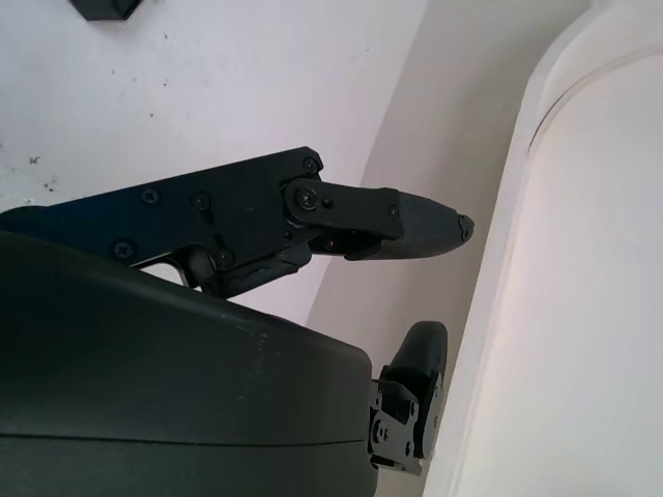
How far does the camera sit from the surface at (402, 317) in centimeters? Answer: Maybe 67.8 centimeters.
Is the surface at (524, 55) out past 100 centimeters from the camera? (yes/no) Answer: no
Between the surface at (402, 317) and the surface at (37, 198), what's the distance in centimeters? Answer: Approximately 53.3 centimeters.
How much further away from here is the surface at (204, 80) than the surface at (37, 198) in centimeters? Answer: Estimated 10.4 centimeters.
